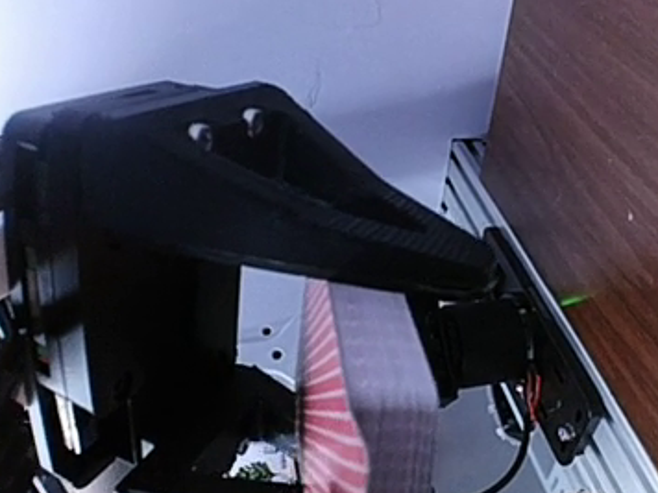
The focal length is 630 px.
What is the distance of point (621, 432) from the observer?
334 mm

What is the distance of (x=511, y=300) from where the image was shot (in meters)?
0.444

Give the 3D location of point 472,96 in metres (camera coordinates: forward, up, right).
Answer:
(0.559, 0.139, 0.132)

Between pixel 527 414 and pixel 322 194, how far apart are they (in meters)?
0.369

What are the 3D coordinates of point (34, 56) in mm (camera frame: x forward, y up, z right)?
(491, 158, -262)

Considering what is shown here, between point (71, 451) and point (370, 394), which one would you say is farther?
point (71, 451)

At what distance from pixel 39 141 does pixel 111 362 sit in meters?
0.050

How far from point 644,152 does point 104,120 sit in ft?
0.928

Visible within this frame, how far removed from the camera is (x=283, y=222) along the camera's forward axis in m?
0.110

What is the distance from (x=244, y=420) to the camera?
0.497 ft

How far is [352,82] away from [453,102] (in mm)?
99

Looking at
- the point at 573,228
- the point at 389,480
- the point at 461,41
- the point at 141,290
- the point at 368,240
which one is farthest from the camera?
the point at 461,41

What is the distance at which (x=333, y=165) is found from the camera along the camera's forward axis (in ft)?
0.452

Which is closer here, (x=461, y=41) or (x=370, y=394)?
(x=370, y=394)

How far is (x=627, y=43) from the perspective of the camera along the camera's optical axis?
0.302 meters

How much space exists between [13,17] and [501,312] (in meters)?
0.460

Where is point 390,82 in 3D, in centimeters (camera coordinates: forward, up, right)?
(54.4, 14.6, 5.4)

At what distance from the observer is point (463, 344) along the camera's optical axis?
418 mm

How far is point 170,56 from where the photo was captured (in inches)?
20.04

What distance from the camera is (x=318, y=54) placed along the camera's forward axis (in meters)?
0.520

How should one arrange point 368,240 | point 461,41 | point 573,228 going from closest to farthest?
1. point 368,240
2. point 573,228
3. point 461,41

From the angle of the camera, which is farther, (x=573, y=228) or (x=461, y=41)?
(x=461, y=41)

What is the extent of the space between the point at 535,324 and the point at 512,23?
0.751ft
